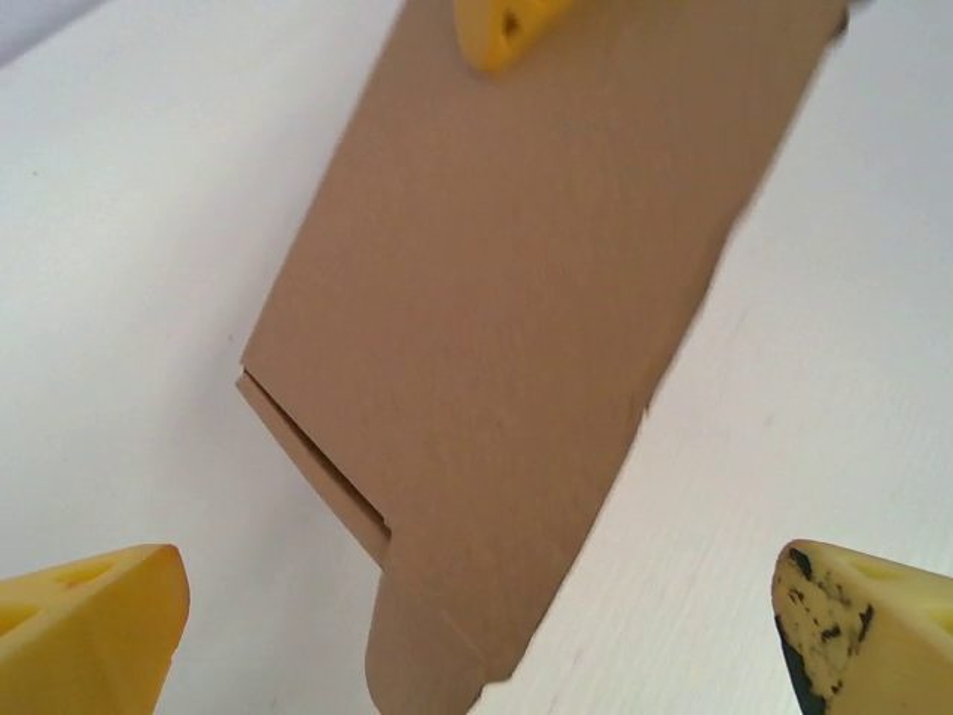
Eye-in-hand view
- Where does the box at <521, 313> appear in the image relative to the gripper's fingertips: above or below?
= above
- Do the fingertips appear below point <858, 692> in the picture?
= no
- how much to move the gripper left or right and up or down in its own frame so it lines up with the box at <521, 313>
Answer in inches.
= 0.3 to the right / 1.1 up
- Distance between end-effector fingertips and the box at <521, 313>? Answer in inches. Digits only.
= 2.0
